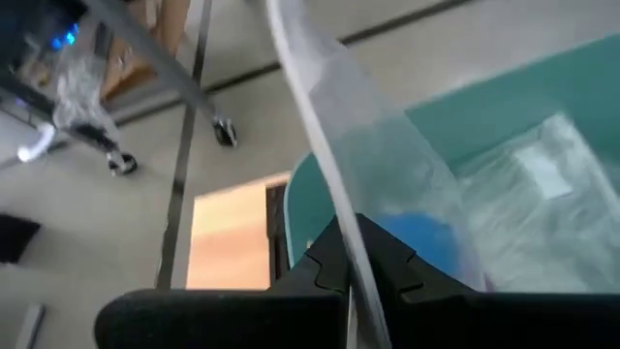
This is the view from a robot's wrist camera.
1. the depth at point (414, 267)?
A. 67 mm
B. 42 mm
A
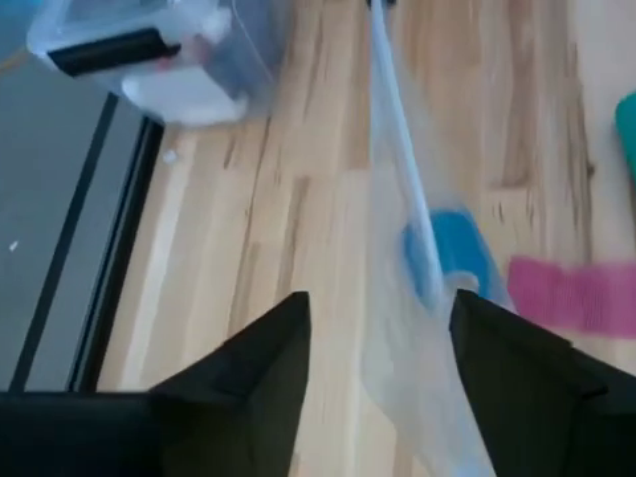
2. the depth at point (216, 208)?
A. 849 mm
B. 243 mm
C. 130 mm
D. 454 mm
D
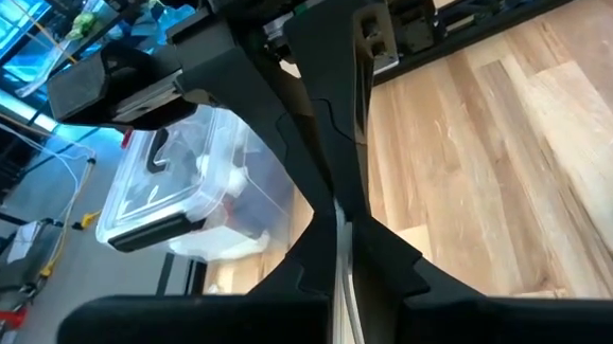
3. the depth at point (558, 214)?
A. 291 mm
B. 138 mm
A
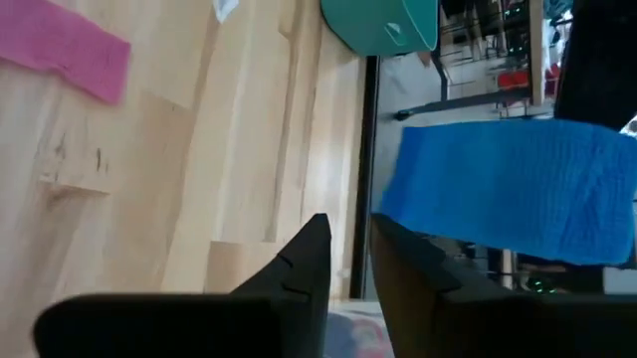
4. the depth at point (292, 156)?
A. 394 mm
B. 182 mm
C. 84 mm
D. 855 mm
A
